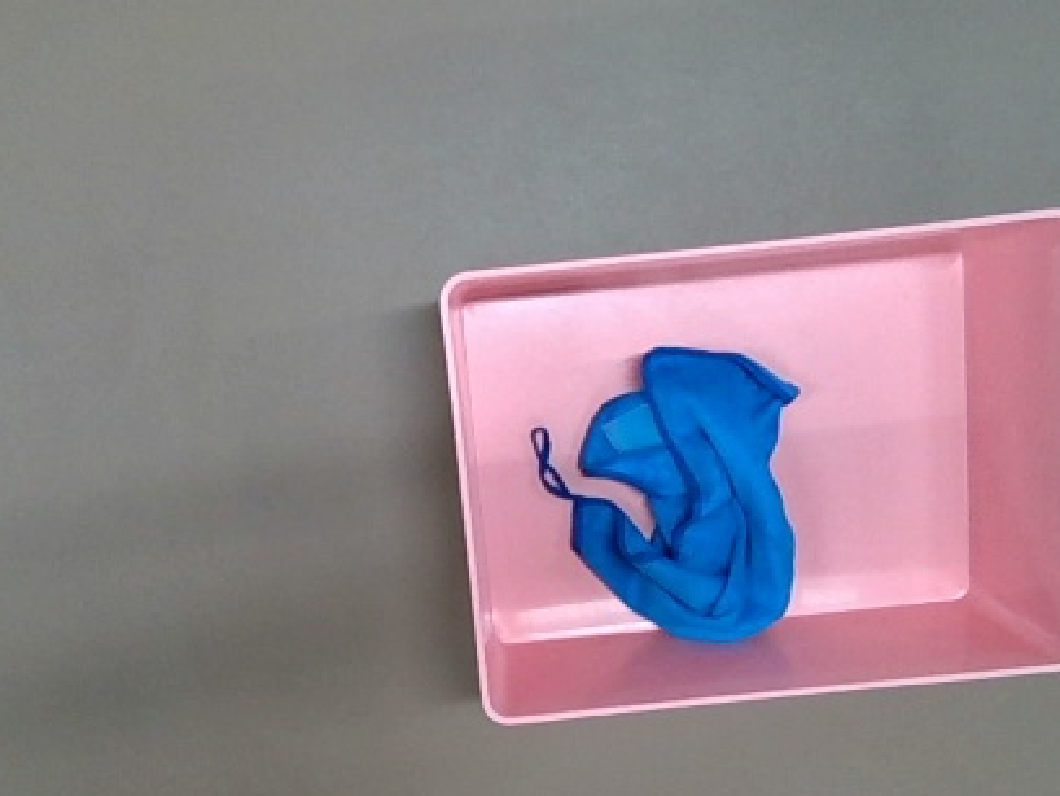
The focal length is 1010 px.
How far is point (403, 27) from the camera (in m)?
0.581
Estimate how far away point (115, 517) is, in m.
0.635
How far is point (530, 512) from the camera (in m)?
0.626
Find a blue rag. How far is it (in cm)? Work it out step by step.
Pixel: (688, 439)
Edges: (661, 625), (665, 347)
Apparent span = √((665 - 661)² + (625 - 347)²) = 278 px
Physical span ≈ 16.7 cm
Depth = focal length × physical span / apparent span = 1010 × 16.7 / 278 = 60.7 cm
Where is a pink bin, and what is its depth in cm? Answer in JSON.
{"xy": [929, 340], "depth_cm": 60.1}
